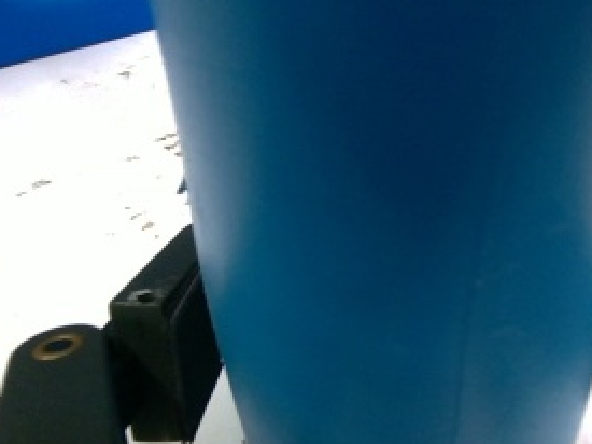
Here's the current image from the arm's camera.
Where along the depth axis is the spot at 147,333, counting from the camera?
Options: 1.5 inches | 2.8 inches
2.8 inches
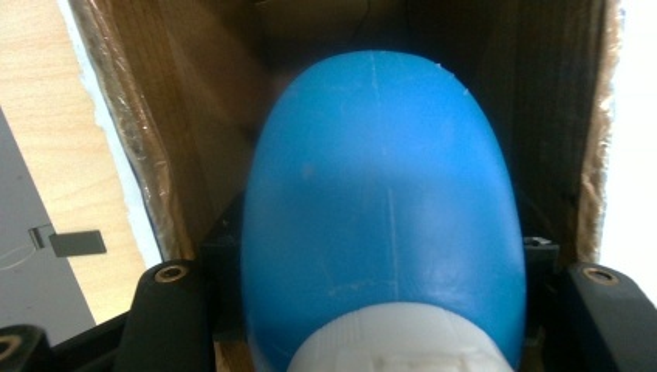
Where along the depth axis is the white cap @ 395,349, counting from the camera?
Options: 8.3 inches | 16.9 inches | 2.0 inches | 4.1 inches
2.0 inches
